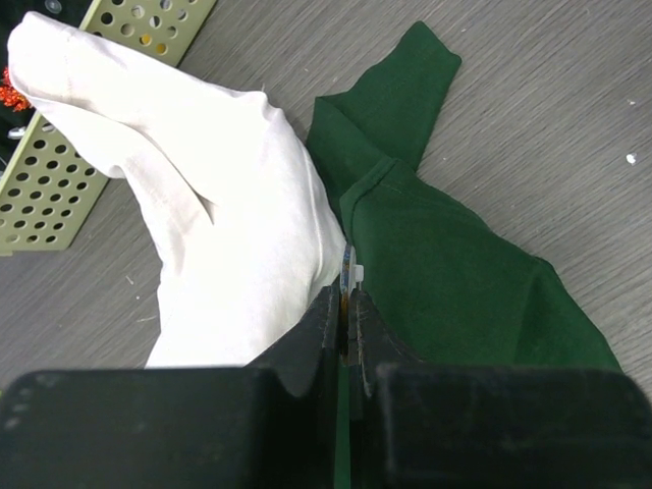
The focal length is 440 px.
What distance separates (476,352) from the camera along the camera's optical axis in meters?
0.185

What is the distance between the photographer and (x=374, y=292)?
0.191 metres

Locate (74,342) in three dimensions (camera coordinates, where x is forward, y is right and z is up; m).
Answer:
(0.407, -0.226, -0.089)

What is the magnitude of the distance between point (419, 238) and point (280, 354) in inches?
4.88

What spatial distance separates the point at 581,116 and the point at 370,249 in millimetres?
138

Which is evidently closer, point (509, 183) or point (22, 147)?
point (509, 183)

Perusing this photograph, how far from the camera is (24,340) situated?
17.43 inches

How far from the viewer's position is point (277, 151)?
0.826ft

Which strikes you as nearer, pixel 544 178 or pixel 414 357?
pixel 414 357

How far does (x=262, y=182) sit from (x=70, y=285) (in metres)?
0.270

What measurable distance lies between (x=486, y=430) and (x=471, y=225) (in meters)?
0.190

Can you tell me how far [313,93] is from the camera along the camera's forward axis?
0.999 ft

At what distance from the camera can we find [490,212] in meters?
0.245

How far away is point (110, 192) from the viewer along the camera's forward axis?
39.6 centimetres

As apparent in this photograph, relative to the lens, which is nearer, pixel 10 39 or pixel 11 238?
pixel 10 39

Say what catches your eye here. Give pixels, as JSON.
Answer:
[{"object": "brooch", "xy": [350, 274]}]

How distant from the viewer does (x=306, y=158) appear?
25.5 cm

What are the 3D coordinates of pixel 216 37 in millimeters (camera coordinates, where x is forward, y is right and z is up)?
(348, -85, 162)
